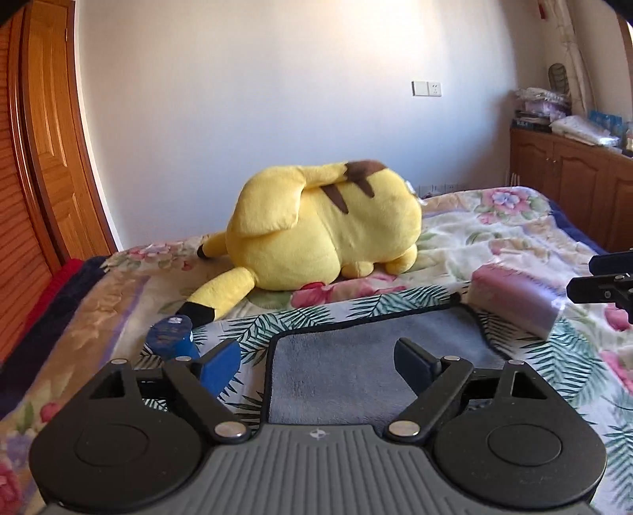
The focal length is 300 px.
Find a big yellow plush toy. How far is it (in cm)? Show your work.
Position in the image: (324, 233)
Endpoints: (275, 166), (306, 285)
Apparent span = √((306 − 275)² + (285 − 166)²) = 123 px
True span ≈ 22.5 cm
Depth = focal length × true span / apparent span = 300 × 22.5 / 123 = 54.9 cm
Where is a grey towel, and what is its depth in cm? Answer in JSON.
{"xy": [355, 357], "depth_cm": 35.3}
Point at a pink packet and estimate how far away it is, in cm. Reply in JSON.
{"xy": [514, 297], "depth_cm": 35.1}
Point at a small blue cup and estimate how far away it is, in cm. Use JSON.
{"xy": [172, 334], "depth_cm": 34.1}
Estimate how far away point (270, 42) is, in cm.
109.2
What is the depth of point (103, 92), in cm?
105.5
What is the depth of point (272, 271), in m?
0.507
